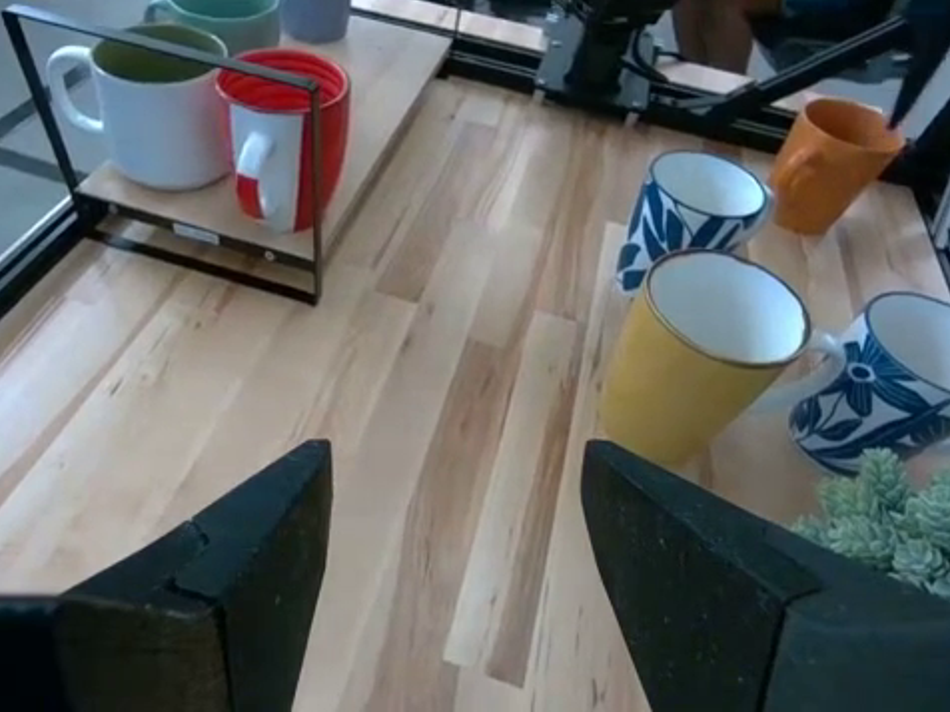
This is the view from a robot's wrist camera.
Operator: From the camera's view, which side of the red mug at column 272, row 122 faces away from the blue-grey ceramic mug at column 903, row 403, right or left, so a sideways reach there won't hit the blue-grey ceramic mug at column 903, row 403?
Robot: left
Operator: Which way would a fan aimed from the yellow mug at column 715, row 332 at the red mug at column 272, row 122 push the air, right or left as seen by the camera?
Robot: left
Operator: Is this statement false or true: the yellow mug at column 715, row 332 is not to the right of the blue-grey ceramic mug at column 903, row 403?
Robot: true
